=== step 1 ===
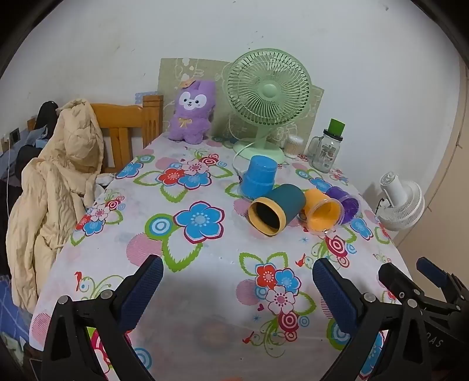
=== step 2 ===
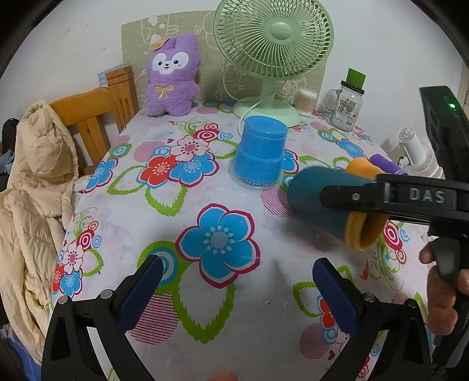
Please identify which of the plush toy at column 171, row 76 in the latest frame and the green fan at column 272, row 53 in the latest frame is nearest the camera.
The green fan.
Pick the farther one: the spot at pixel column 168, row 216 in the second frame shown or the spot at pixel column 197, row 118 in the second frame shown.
The spot at pixel column 197, row 118 in the second frame shown.
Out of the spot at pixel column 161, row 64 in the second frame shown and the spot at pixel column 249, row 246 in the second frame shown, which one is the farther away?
The spot at pixel column 161, row 64 in the second frame shown.
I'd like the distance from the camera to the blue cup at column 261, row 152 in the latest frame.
About 200 millimeters.
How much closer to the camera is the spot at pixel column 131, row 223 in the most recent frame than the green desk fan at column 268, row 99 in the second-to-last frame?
182 millimeters.
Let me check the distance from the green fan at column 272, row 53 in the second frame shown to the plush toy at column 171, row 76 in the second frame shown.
About 230 millimeters.
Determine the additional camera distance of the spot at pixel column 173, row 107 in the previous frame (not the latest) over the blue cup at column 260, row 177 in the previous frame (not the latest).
About 230 millimeters.
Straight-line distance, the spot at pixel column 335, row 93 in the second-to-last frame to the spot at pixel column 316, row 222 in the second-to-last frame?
About 536 millimeters.
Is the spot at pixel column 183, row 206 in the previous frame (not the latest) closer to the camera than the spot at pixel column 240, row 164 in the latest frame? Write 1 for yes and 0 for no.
0
